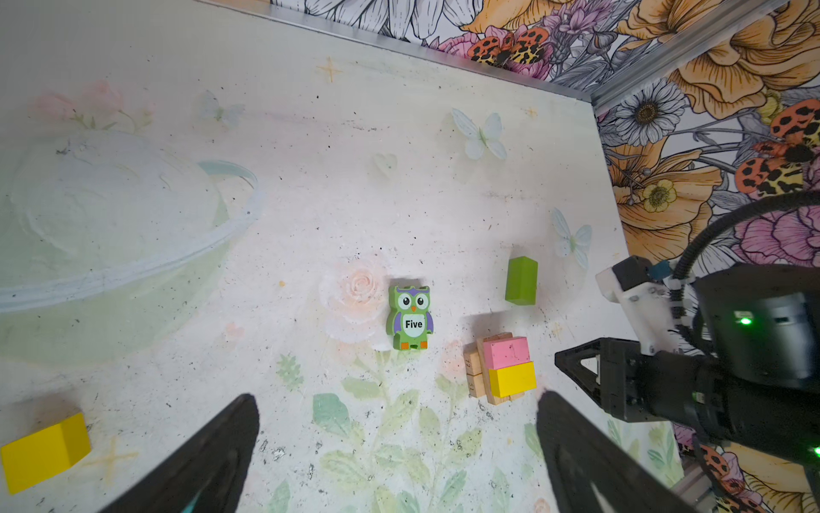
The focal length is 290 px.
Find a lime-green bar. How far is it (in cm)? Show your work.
Pixel: (522, 281)
Edge pixels: (520, 305), (524, 256)
Span in the image = √((524 - 520)² + (305 - 256)²) = 49 px
Physical span ≈ 6.7 cm
Distance = focal length × physical span / span in the image = 290 × 6.7 / 49 = 39.7 cm
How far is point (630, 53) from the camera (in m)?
0.568
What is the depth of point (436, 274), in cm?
38.8
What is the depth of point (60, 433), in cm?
20.2
